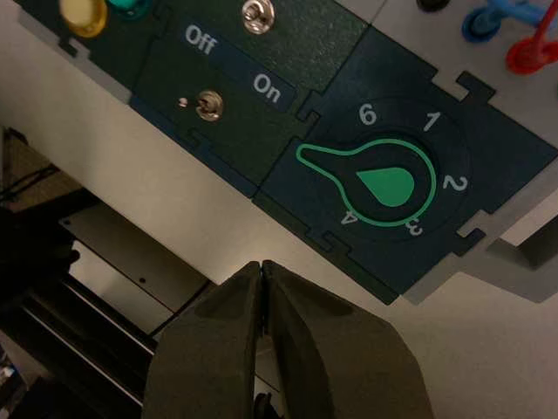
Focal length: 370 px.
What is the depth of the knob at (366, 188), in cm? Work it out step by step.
True size ≈ 3.7 cm
Edge pixels: (366, 143), (366, 222)
Size in pixels = 222 - 143 = 79 px
Depth = focal length · true size / size in pixels = 370 · 3.7 / 79 = 17.3 cm
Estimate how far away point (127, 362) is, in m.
0.387
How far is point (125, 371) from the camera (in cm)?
37.7
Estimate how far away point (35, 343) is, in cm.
36.3
